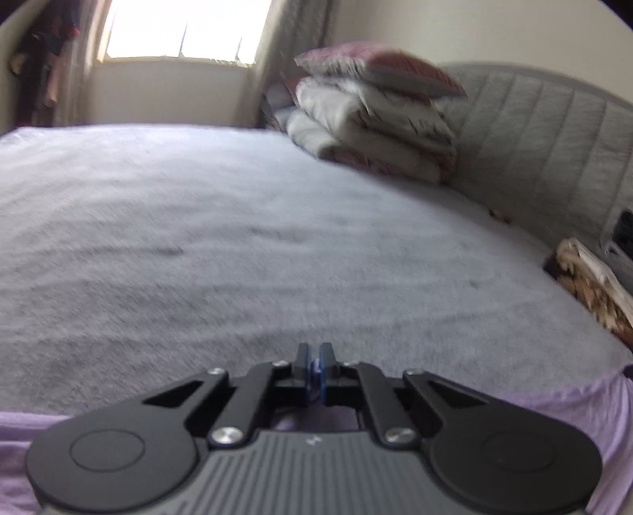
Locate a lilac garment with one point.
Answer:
(569,408)

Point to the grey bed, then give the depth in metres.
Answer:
[237, 245], 0.283 metres

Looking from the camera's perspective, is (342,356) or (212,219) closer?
(342,356)

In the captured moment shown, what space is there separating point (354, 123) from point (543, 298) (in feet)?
2.331

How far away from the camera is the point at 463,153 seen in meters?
1.010

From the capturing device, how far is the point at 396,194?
67.7 cm

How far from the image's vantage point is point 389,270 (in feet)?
1.022

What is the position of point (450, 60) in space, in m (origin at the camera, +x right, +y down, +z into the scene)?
(0.716, -1.141, 1.108)

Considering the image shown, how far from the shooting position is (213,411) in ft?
0.248

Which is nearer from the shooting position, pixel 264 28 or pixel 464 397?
pixel 464 397

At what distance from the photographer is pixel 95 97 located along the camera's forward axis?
151.0cm

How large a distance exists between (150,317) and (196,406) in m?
0.128

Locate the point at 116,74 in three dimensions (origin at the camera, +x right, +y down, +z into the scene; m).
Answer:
(-1.535, -1.593, 1.495)

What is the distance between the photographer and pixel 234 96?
2038 millimetres

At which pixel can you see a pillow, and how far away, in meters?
(379, 67), 0.671 meters

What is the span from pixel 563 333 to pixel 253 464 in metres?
0.416

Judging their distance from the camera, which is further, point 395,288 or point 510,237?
point 510,237

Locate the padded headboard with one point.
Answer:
(554, 139)

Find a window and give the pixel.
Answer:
(182, 28)

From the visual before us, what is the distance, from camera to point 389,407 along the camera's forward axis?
0.237 ft

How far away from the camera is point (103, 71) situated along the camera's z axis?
1419 mm

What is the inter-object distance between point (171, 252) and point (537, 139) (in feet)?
3.718
